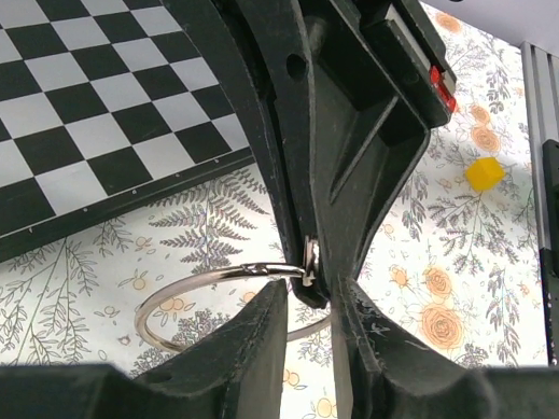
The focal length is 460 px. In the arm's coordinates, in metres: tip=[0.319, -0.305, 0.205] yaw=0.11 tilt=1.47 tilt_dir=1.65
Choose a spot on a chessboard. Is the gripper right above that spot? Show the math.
Chessboard: pixel (44, 111)
Spot straight below the gripper: (224, 407)
Offset right in the picture ~ -0.159 m
Offset up in the picture ~ 0.199 m
Picture right, in the arm's axes = (cos(yaw), sin(yaw)) = (cos(0.11), sin(0.11)) = (0.994, 0.110)
Picture up, in the arm's axes = (-sin(yaw), cos(yaw)) = (-0.110, 0.994)
Move = offset right * picture right + offset up * picture up = -0.159 * (0.994, 0.110) + 0.199 * (-0.110, 0.994) = (-0.180, 0.180) m
Goal = tip + move = (0.319, -0.305) + (-0.180, 0.180) = (0.139, -0.125) m
Distance to move = sqrt((-0.180)**2 + 0.180**2) = 0.255 m
Lined up (within 0.02 m)? 0.255 >= 0.02, so no
